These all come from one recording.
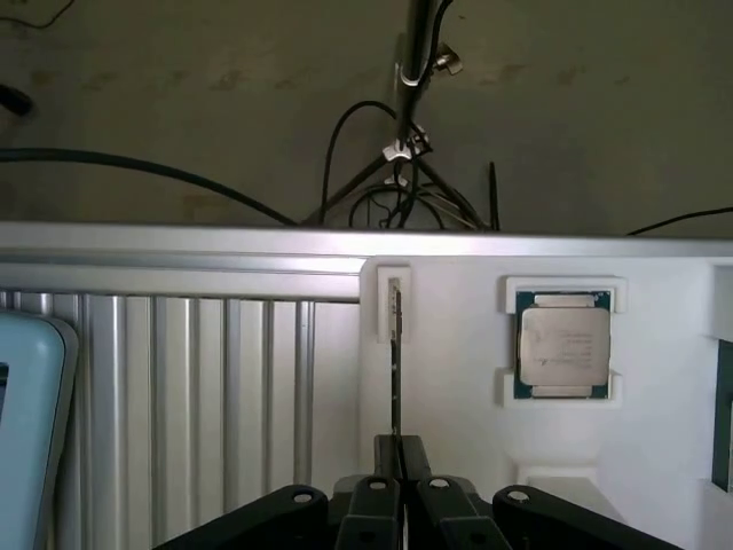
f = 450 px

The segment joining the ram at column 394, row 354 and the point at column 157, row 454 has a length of six inches.
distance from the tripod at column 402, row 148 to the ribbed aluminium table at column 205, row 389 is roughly twenty-one inches
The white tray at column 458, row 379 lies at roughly nine inches from the camera.
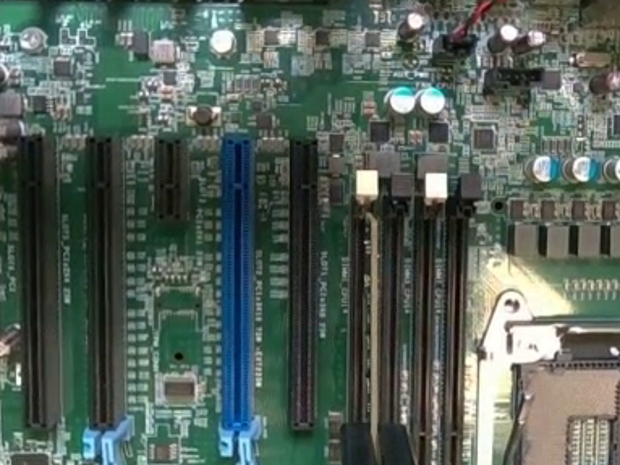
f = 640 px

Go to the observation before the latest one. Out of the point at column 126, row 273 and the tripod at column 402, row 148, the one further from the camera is the tripod at column 402, row 148.
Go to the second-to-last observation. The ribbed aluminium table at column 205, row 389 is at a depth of ten inches.
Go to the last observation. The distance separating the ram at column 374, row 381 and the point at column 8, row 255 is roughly five inches.
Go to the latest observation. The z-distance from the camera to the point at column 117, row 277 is eight inches.
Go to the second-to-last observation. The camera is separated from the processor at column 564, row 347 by nine inches.
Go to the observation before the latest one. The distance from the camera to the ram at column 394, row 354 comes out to nine inches.
